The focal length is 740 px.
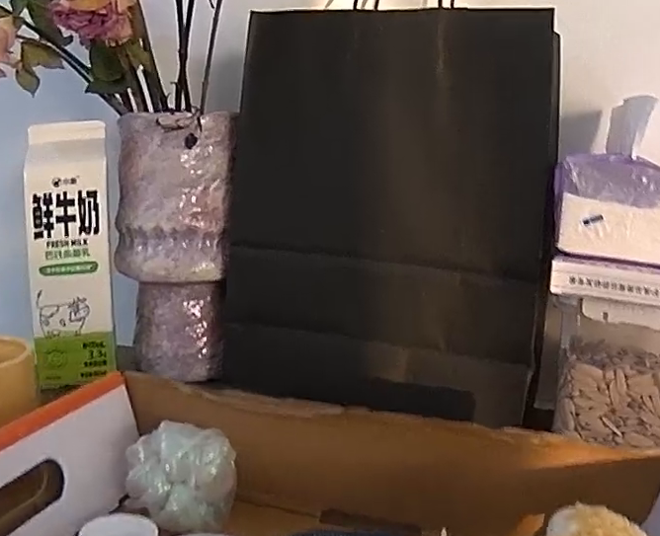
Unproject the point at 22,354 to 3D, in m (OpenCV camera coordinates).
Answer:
(-0.201, 0.051, 0.450)

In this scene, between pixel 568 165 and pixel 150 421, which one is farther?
pixel 568 165

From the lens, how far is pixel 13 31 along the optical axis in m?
0.567

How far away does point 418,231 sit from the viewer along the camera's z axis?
55.1 cm

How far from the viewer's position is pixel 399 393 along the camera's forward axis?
0.565m

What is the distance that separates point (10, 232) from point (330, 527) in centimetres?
63.2

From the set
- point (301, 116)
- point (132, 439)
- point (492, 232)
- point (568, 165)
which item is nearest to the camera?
point (132, 439)

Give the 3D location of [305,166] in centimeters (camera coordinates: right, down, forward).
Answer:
(-1.9, -8.1, 58.1)

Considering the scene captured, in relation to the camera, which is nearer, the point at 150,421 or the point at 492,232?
the point at 150,421

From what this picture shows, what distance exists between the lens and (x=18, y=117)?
32.38 inches

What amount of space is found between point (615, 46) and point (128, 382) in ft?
1.549

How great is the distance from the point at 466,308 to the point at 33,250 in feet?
1.185

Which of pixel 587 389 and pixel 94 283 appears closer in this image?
pixel 587 389

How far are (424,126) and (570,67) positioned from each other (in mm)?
160

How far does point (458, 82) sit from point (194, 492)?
0.346 meters

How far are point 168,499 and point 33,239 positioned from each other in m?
0.320

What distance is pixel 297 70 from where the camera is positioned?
0.578 m

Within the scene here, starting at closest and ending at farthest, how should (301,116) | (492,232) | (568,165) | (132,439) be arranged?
(132,439) < (568,165) < (492,232) < (301,116)

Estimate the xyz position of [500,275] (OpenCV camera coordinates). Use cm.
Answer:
(12.3, 0.3, 52.6)

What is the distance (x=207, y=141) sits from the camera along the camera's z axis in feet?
1.991

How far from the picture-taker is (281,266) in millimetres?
596

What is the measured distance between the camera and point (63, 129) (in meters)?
0.618

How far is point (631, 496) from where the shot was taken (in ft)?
1.144
